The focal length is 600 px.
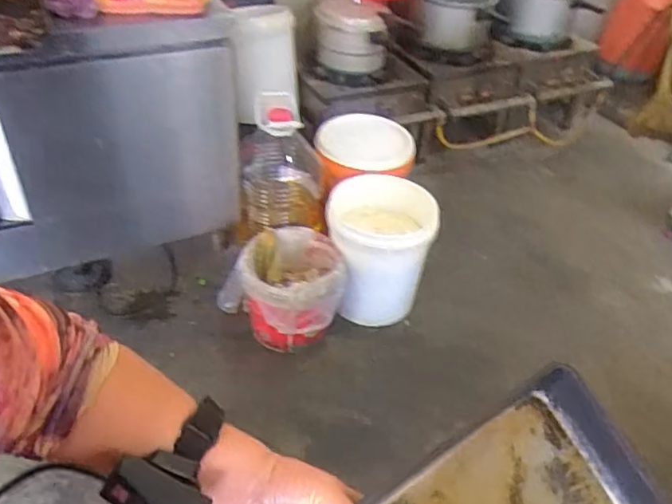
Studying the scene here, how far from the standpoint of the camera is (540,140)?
262.9 centimetres

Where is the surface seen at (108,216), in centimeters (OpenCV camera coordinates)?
(-64.7, -10.1, 171.6)

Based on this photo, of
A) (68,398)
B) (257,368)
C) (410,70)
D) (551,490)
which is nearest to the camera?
(68,398)

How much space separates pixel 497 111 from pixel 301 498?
7.312ft

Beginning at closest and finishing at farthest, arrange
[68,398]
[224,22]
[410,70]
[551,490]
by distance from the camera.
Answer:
[68,398]
[551,490]
[224,22]
[410,70]

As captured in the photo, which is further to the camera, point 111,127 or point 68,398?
point 111,127

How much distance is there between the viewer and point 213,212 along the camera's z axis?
178.8 cm

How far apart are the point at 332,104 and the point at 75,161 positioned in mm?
929

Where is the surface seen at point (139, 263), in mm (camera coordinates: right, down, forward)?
(-597, 35, 1825)

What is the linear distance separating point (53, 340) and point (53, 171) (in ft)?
4.394

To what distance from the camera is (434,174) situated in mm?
2533

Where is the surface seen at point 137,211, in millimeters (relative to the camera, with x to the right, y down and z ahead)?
(-569, -115, 1729)

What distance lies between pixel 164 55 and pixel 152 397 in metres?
1.140

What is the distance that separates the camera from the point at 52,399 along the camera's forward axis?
1.307ft

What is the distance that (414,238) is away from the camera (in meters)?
1.601

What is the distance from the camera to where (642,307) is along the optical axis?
195.2 cm

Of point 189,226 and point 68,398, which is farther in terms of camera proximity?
point 189,226

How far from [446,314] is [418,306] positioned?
0.354 feet

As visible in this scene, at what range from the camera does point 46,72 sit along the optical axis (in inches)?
53.05

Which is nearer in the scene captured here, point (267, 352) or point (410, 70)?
point (267, 352)

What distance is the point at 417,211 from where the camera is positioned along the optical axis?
1627mm

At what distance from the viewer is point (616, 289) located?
1.983 metres

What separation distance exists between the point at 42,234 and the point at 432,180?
58.49 inches
